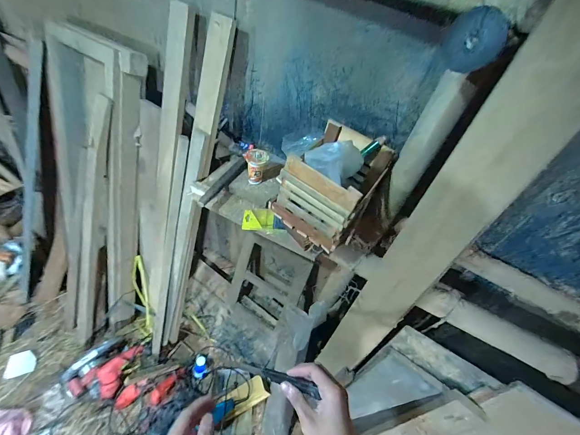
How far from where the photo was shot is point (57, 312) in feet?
4.477

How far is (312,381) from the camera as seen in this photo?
374 millimetres

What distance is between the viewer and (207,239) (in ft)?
5.074

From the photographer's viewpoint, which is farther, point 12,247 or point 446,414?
point 12,247

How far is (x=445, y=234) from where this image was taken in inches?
21.34

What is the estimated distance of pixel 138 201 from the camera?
105.4cm

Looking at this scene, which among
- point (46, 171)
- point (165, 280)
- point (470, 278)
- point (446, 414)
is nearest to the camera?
point (446, 414)

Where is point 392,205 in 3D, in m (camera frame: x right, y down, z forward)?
(0.258, -0.032, 0.667)

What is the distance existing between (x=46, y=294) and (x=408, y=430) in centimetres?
186.7

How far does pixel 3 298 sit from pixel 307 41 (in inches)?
79.13

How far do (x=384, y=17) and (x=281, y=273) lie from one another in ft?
3.628

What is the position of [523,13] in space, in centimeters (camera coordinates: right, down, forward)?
(31.2, -27.3, 35.2)

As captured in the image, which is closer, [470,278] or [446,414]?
[446,414]

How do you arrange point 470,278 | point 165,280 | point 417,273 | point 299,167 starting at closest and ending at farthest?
point 299,167, point 417,273, point 470,278, point 165,280

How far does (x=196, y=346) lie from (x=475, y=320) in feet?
4.243

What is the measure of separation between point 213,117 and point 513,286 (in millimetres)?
974

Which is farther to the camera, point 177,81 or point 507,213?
point 177,81

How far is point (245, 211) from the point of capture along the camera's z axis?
2.571 ft

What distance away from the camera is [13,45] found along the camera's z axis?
132.0 centimetres

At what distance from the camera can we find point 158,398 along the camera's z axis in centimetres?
112.2

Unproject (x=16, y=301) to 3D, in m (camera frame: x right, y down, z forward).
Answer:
(-1.541, 0.470, 1.429)

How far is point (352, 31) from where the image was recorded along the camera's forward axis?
0.590 meters

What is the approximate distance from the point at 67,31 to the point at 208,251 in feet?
3.727
